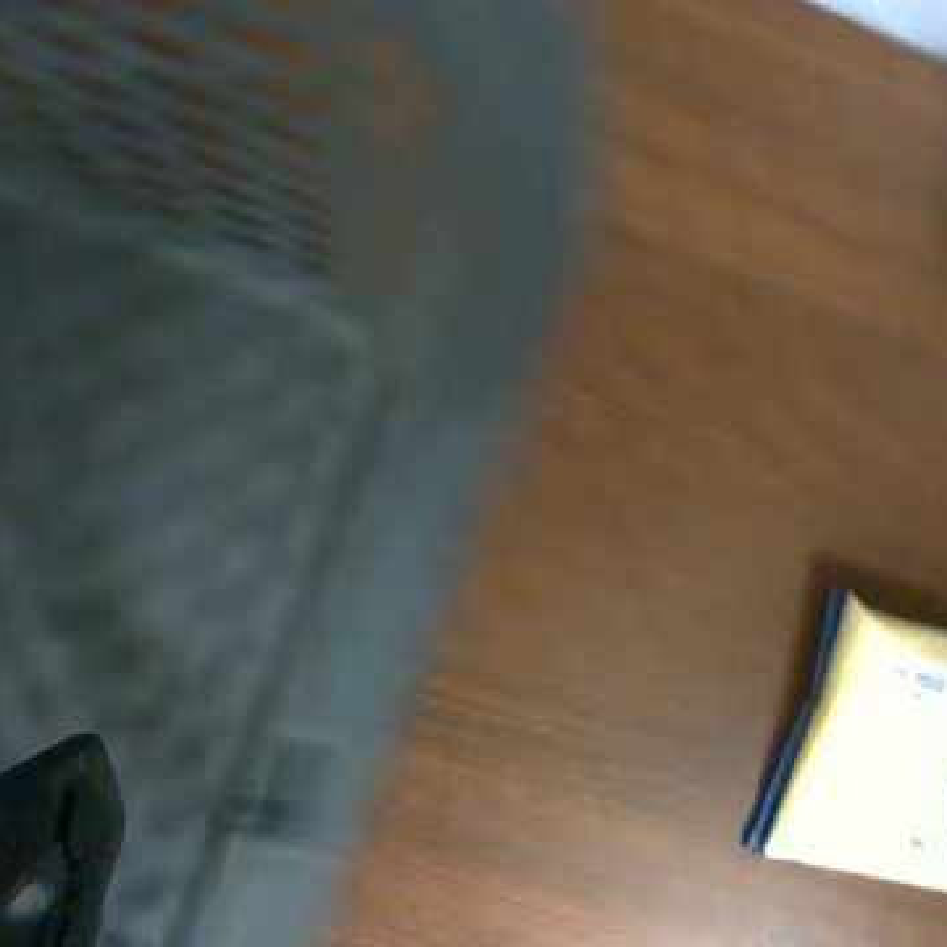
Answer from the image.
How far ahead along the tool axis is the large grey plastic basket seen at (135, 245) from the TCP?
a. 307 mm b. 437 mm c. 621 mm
a
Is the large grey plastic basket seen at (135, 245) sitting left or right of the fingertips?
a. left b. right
a
